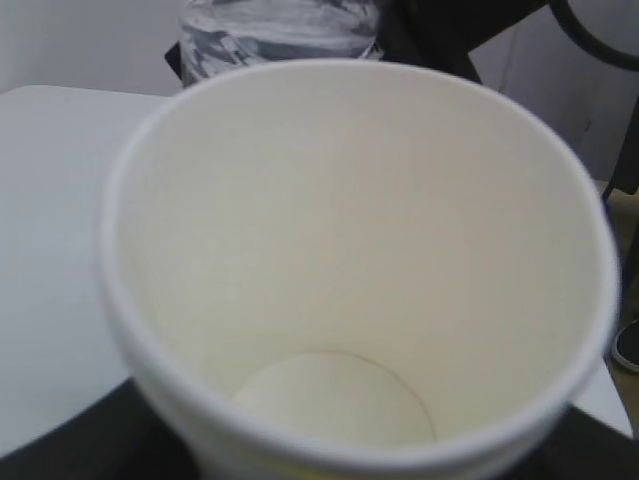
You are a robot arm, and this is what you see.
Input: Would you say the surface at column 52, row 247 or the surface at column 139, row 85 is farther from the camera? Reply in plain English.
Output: As for the surface at column 52, row 247 and the surface at column 139, row 85, the farther away is the surface at column 139, row 85.
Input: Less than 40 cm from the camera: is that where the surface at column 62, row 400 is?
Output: yes
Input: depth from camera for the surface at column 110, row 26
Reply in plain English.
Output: Looking through the camera, the surface at column 110, row 26 is about 64.7 cm away.
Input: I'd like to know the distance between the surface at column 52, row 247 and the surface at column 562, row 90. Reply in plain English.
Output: In the real scene, the surface at column 52, row 247 and the surface at column 562, row 90 are separated by 148.4 cm, point to point.
